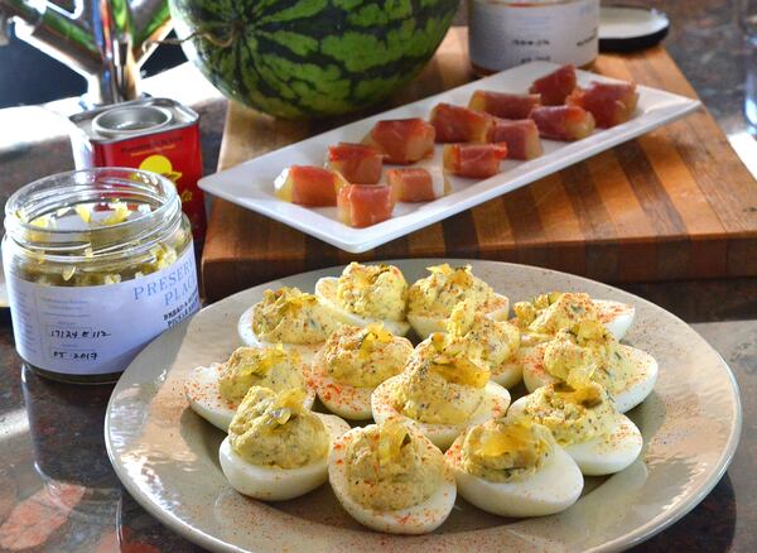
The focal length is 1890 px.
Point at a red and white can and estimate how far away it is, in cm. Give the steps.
Pixel: (146, 147)
Edges: (76, 114), (201, 176)
Size in the image = √((201 - 76)² + (176 - 114)²) = 140 px
Actual size ≈ 7.3 cm
Distance = focal length · actual size / size in the image = 1890 · 7.3 / 140 = 98.5 cm
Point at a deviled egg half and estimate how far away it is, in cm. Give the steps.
Pixel: (440, 392)
Edges: (371, 397), (504, 388)
Size in the image = √((504 - 371)² + (397 - 388)²) = 133 px
Actual size ≈ 5.8 cm
Distance = focal length · actual size / size in the image = 1890 · 5.8 / 133 = 82.4 cm
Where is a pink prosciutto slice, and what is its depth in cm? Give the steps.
Pixel: (309, 186)
Edges: (274, 184), (348, 183)
Size in the image = √((348 - 274)² + (184 - 183)²) = 74 px
Actual size ≈ 4.0 cm
Distance = focal length · actual size / size in the image = 1890 · 4.0 / 74 = 102.2 cm
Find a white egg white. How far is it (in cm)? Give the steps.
Pixel: (442, 431)
Edges: (372, 412), (505, 412)
Size in the image = 505 - 372 = 133 px
Actual size ≈ 5.8 cm
Distance = focal length · actual size / size in the image = 1890 · 5.8 / 133 = 82.4 cm
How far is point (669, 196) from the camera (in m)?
1.038
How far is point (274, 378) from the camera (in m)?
0.837
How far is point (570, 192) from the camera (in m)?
1.054
